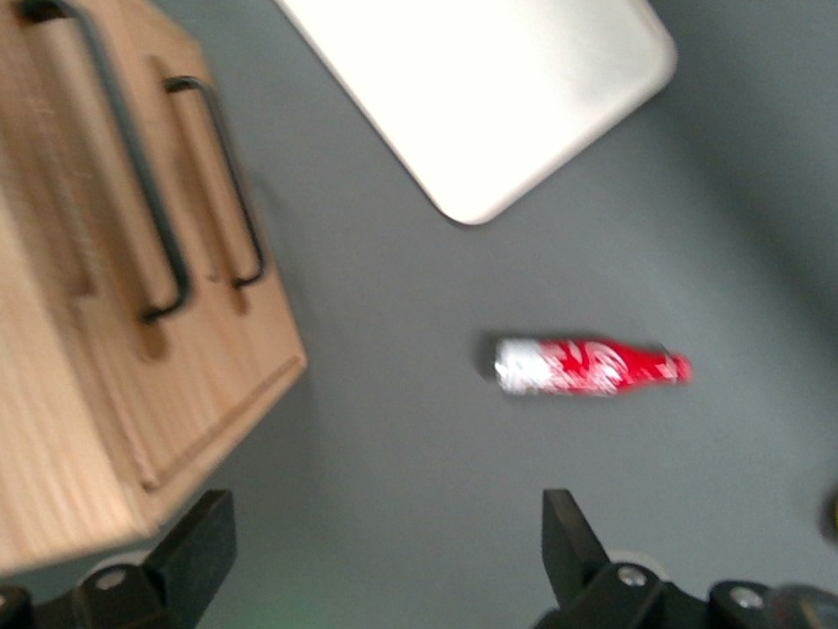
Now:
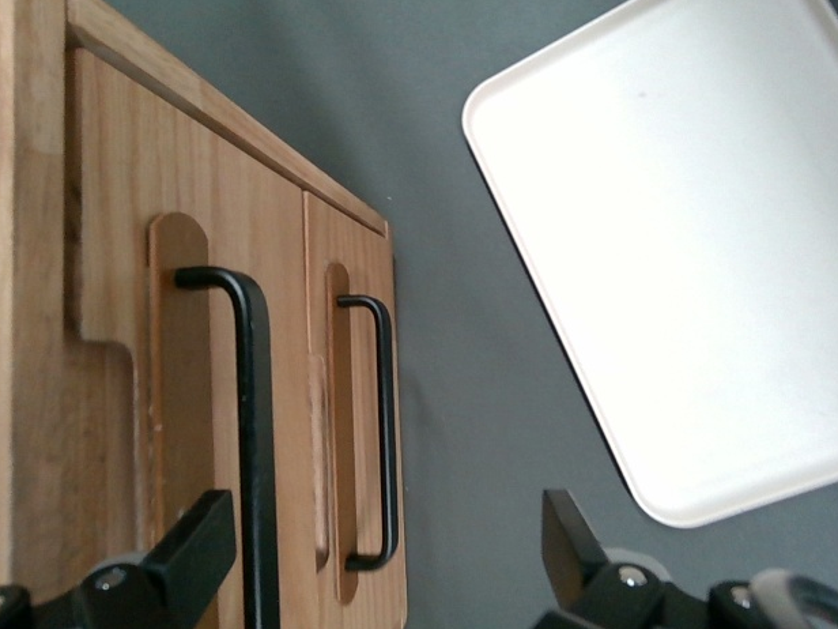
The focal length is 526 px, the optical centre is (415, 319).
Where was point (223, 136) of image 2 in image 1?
out of view
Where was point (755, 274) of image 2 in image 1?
[492, 21]
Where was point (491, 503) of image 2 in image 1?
[346, 253]
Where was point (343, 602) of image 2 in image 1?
[242, 314]
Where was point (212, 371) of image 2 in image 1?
[75, 91]
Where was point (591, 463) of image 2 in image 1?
[410, 200]
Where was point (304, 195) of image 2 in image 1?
out of view
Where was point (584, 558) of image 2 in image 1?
on the gripper
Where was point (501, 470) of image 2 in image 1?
[346, 226]
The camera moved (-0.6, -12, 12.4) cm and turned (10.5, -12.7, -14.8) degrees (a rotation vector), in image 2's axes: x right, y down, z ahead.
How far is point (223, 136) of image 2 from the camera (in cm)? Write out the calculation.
Match in image 1: out of view, so can't triangulate
Depth by eye ≈ 22.8 cm
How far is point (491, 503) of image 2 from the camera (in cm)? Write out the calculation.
Match in image 1: (346, 253)
Lens distortion: small
Without the rotation = (346, 253) rotated by (-10.5, 12.7, 14.8) degrees = (469, 349)
Parallax in y = 349 - 503 = -154 px
Pixels from centre = 349 - 319 = 30 px
Depth = (focal length * move down - pixels from centre * move ahead) / parallax = (526 * (-12) - 30 * 12.4) / (-154) = (-6312 - 372) / (-154) = -6684 / (-154) = 43.4 cm
